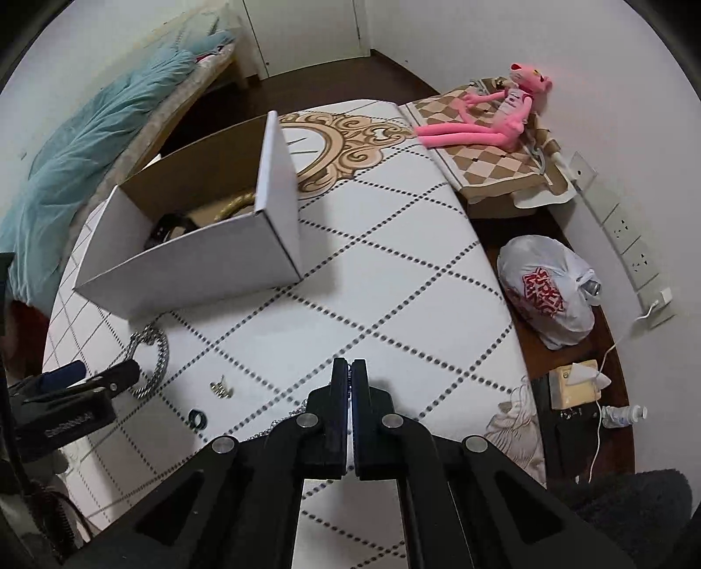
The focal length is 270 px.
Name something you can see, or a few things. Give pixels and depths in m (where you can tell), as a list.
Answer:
- white plastic bag (548, 293): 0.404 m
- thin silver chain (275, 423)
- small black ring (198, 418)
- pink plush toy (491, 117)

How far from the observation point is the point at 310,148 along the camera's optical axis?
0.798ft

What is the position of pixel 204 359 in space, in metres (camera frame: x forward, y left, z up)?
(0.161, 0.097, -0.041)

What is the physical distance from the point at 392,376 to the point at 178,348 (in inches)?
5.91

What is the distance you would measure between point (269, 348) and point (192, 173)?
0.17 m

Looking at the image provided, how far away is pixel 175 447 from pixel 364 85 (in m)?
1.75

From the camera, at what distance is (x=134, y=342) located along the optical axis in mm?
175

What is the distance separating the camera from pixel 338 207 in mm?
200

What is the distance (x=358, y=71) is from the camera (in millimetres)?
1380

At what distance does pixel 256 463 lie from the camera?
0.06 m

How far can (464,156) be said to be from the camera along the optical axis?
1.746 ft

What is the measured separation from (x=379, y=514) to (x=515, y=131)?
669 millimetres

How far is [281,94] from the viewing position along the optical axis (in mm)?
1322

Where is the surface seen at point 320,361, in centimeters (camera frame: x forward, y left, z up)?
(15.2, 1.6, -3.7)

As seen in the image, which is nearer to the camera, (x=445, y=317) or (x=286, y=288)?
(x=445, y=317)

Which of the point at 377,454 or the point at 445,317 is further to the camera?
the point at 445,317

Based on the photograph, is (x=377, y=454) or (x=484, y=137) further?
(x=484, y=137)

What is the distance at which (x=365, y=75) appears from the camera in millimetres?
1318
